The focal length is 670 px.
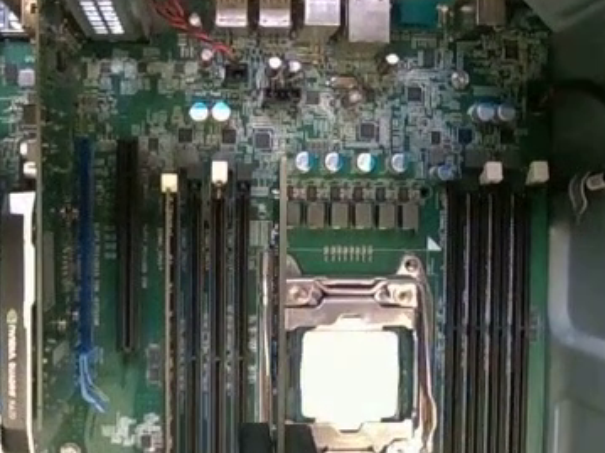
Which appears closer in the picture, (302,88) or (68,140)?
(68,140)

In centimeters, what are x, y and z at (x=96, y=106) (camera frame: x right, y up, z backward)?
(-8.9, 5.2, -28.0)

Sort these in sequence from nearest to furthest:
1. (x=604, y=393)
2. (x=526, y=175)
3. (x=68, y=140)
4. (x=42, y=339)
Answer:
(x=42, y=339) → (x=68, y=140) → (x=604, y=393) → (x=526, y=175)

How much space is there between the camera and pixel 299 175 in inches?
11.52

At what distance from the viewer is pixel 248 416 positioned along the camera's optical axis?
28.7 centimetres

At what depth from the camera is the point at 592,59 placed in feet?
0.916

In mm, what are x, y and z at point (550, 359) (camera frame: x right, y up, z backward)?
(111, -60, -311)

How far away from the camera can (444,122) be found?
0.997ft

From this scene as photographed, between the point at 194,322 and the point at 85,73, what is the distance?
118mm

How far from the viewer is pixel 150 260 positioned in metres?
0.282

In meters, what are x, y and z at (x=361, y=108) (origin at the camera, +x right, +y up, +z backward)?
(0.025, 0.052, -0.298)

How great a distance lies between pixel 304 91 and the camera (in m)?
0.293

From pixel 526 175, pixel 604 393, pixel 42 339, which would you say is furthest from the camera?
pixel 526 175

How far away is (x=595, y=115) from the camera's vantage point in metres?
0.279

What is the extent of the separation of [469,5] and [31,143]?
0.189 meters

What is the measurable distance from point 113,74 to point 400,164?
0.129 metres

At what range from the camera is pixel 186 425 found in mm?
282

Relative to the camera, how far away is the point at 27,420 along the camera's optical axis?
20.9 centimetres

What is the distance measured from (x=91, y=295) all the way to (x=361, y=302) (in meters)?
0.117

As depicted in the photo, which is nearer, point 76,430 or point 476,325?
point 76,430

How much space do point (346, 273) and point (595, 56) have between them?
0.132 m

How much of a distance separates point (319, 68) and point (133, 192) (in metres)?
0.097

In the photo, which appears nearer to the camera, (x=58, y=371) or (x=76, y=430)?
(x=58, y=371)
